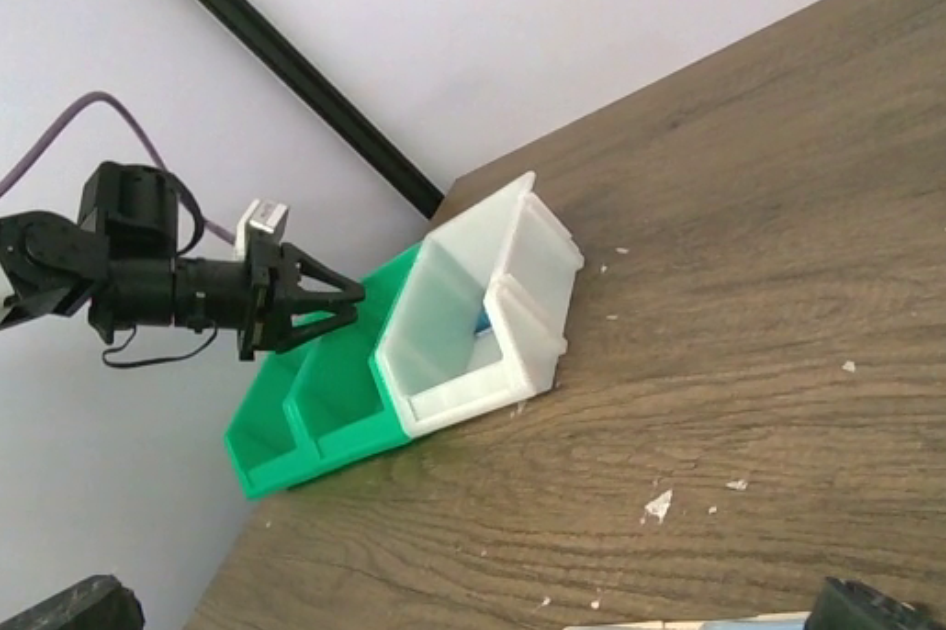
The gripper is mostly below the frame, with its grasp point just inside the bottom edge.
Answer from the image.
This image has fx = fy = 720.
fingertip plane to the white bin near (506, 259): 394 mm
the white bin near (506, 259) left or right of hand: right
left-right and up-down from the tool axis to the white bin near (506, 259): right 22 mm / down 68 mm
